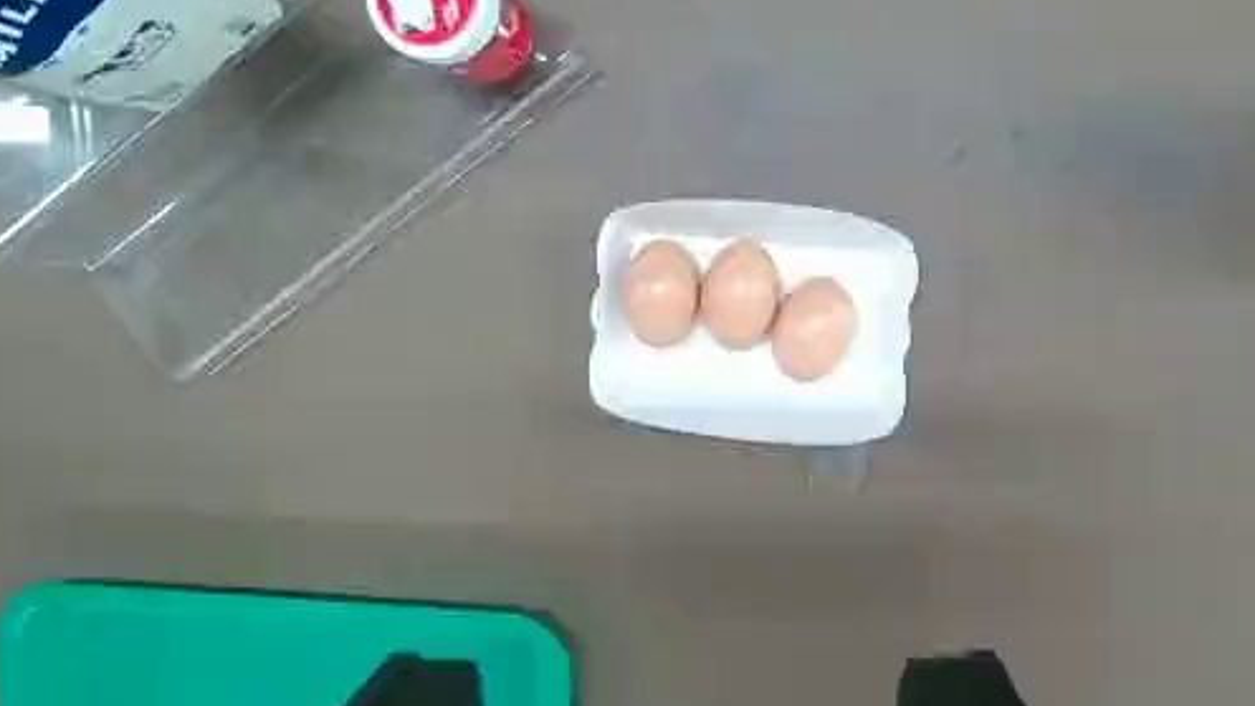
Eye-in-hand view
Q: How wide should I open the fingers to get around the egg box at x=692, y=385? Give it in centimetres.
A: 17.7 cm.
Q: depth from camera for the egg box at x=692, y=385
Give it in centimetres.
A: 54.6 cm.
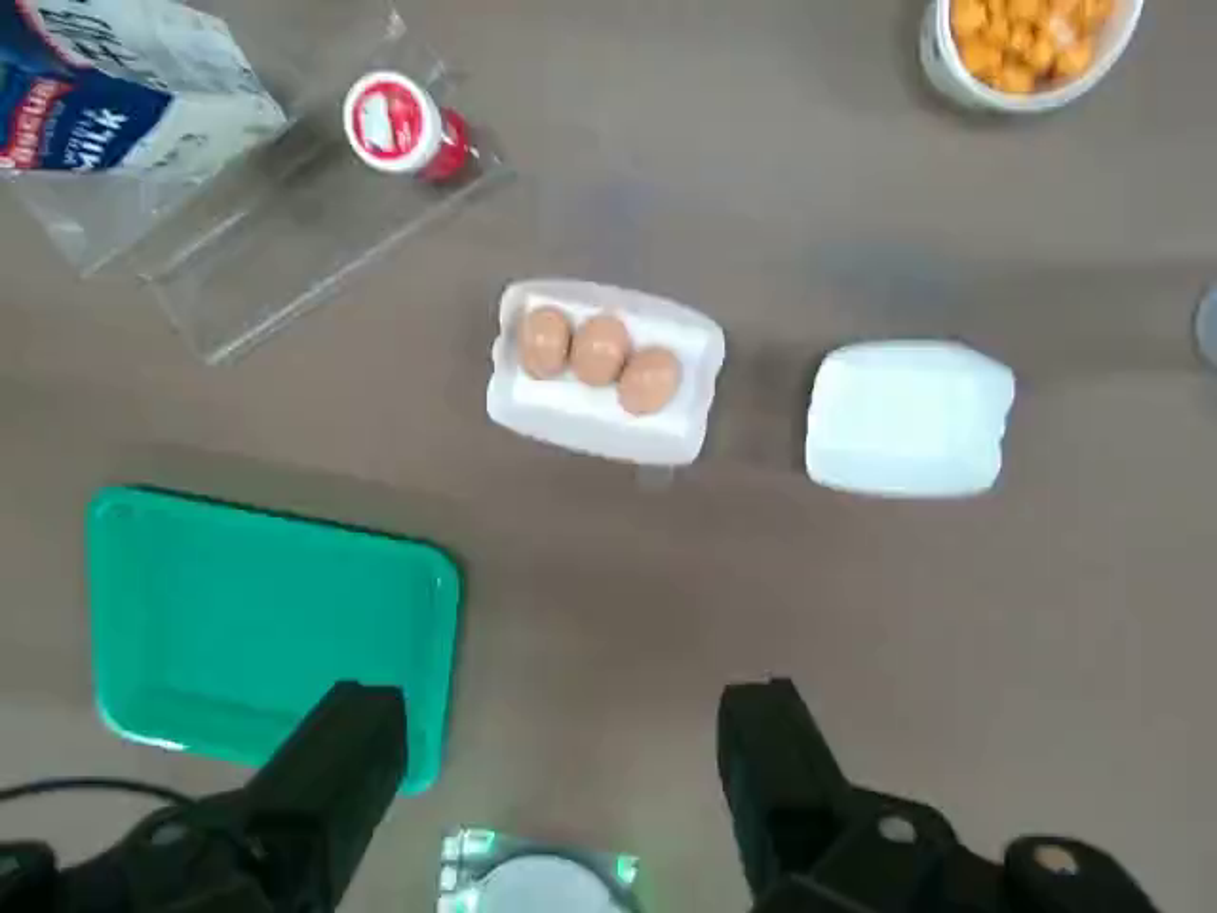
Q: depth from camera for the egg box at x=577, y=417
Give it in centimetres.
A: 58.4 cm.
